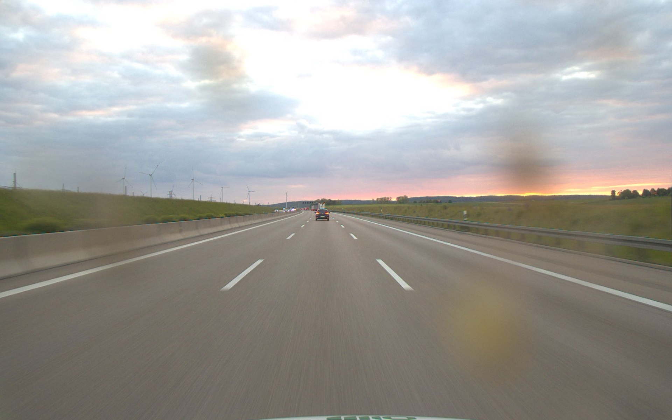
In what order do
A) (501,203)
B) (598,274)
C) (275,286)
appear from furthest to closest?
(501,203) > (598,274) > (275,286)

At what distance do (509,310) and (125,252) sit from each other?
13684 millimetres

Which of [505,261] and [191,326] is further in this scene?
[505,261]

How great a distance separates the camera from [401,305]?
8771mm

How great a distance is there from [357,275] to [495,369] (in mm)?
7309

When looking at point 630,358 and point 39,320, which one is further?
point 39,320

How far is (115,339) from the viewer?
6.49 metres

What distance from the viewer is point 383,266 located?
47.7ft

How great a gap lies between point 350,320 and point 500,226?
74.4ft

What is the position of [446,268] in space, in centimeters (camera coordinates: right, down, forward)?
(262, 148, 1417)

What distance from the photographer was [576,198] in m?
30.5

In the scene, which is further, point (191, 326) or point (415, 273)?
point (415, 273)

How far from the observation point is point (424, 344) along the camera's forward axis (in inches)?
249

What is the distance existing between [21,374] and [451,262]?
40.2 feet

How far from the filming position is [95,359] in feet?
18.5

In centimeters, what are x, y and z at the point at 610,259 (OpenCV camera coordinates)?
(803, 150, 1688)

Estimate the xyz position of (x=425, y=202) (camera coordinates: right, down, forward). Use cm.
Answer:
(1041, -47, 6975)

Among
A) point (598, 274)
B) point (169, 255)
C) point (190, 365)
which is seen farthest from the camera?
point (169, 255)

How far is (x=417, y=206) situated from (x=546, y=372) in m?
73.1

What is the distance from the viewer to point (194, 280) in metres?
11.6

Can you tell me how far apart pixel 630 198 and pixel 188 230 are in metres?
20.1

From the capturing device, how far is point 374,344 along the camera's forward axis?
247 inches

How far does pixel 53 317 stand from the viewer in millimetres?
7758
